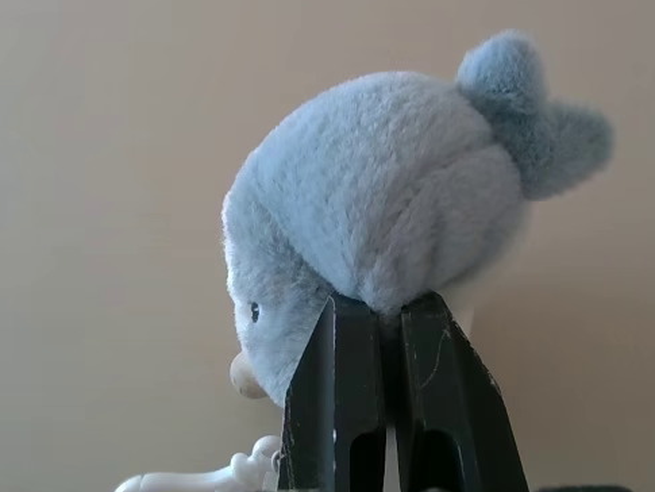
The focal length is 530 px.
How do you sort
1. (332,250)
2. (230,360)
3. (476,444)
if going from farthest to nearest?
(230,360) → (332,250) → (476,444)

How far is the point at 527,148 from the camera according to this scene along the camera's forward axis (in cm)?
12.1

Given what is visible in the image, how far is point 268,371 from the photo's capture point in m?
0.123

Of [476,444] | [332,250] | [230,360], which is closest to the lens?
[476,444]

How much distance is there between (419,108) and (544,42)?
12.3 centimetres

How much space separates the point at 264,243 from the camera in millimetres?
121

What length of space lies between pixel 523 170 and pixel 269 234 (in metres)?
0.061

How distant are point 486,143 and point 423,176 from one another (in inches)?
0.76

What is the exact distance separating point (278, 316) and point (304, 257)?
0.015m

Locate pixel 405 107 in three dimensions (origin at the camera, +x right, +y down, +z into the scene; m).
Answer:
(0.016, -0.029, 0.112)

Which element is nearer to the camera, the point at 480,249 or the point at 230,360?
the point at 480,249

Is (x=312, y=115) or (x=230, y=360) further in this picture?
(x=230, y=360)

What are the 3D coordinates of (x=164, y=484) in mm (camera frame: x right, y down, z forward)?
(-45, 66, 144)

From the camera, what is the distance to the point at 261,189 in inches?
4.74

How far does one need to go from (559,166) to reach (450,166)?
0.032m

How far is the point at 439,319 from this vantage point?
0.101 metres

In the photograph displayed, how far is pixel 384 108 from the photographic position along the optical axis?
0.112 meters

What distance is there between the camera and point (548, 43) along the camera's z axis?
0.203m

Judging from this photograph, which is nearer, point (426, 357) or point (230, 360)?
point (426, 357)

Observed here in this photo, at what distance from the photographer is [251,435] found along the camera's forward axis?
146 mm

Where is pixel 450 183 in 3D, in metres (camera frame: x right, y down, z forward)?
(0.026, -0.013, 0.111)

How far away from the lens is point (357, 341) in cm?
9.6

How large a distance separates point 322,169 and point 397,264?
2.5 centimetres
